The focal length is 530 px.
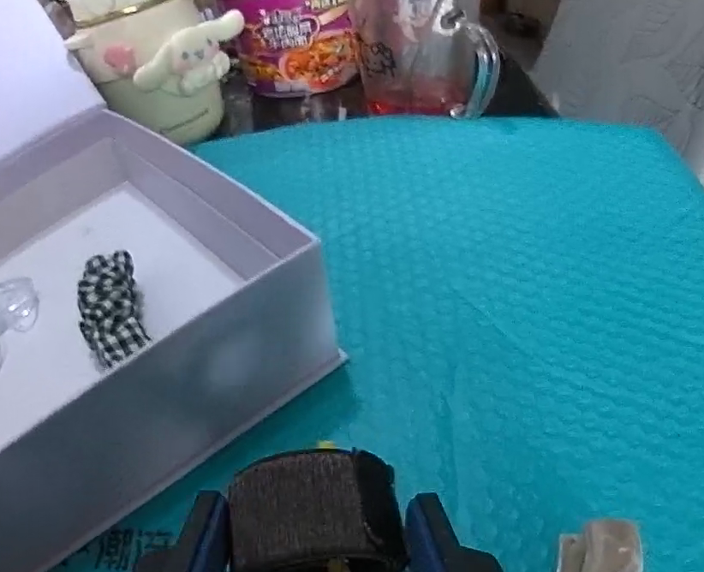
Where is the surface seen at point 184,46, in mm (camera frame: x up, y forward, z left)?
(158, 305, 104)

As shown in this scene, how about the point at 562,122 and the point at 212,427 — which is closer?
the point at 212,427

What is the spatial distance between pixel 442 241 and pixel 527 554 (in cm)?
14.4

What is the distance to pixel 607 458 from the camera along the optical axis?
0.157 m

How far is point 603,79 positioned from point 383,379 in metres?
0.611

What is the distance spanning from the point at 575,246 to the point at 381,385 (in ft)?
0.375

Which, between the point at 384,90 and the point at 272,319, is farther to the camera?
the point at 384,90

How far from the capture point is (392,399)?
0.186 meters

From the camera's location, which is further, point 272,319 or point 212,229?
point 212,229

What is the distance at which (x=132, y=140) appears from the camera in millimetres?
278

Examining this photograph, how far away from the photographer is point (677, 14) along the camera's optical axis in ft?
1.546

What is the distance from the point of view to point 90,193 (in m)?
0.311

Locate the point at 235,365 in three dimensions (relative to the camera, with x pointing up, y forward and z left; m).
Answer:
(-0.025, 0.164, 0.037)

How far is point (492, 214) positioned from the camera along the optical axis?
249 mm

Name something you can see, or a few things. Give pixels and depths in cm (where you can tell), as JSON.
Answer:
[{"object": "glass mug", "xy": [416, 50]}, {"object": "water bottle", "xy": [149, 38]}, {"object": "noodle cup", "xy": [298, 30], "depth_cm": 38.5}, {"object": "black strap roll", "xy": [318, 522], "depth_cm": 10.1}]

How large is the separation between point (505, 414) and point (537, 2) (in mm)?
3529

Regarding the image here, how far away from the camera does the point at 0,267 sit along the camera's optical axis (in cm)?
27.7

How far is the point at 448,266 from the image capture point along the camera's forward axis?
9.05 inches
